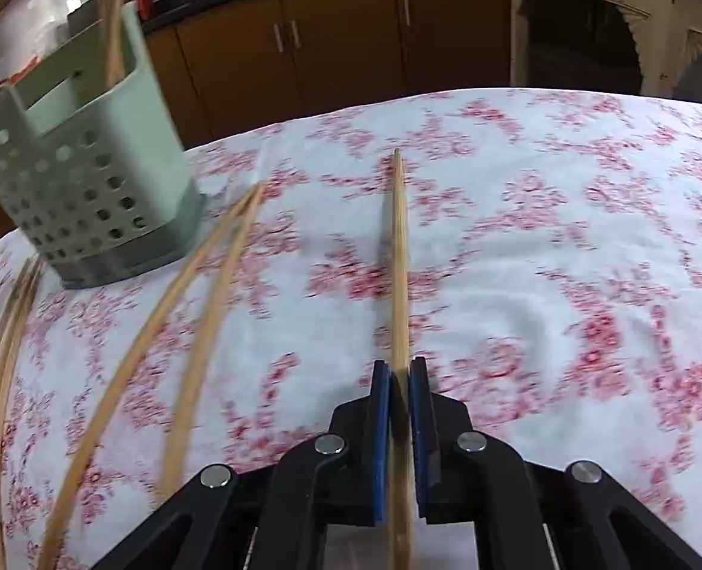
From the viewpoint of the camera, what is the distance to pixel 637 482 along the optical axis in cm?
8.3

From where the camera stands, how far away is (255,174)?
9.42 inches

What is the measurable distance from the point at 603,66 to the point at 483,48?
19.33 inches

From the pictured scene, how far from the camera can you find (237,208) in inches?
8.40

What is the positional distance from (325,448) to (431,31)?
1350 mm

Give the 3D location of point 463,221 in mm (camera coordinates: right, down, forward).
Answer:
(56, -32, 178)

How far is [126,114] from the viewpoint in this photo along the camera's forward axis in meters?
0.14

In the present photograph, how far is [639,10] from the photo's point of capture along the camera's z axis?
0.38 m

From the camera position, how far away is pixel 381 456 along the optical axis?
7.7cm

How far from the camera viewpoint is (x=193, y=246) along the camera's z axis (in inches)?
8.06

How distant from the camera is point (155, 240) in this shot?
0.19 m

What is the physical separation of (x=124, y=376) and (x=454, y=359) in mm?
152

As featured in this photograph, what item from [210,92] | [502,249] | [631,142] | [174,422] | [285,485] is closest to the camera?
[285,485]

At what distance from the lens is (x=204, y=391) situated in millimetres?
141

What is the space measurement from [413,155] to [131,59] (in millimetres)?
181

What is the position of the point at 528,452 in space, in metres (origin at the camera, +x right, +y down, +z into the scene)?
(0.056, 0.056, 0.102)

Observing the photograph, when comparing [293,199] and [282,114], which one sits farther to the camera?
[282,114]

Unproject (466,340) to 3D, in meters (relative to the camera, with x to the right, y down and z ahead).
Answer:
(0.043, 0.021, 0.134)

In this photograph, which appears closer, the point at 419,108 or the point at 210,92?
the point at 419,108

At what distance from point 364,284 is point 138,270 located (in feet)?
0.46

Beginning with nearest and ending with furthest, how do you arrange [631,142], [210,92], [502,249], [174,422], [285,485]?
[285,485] → [174,422] → [502,249] → [631,142] → [210,92]

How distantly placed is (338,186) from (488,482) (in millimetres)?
184
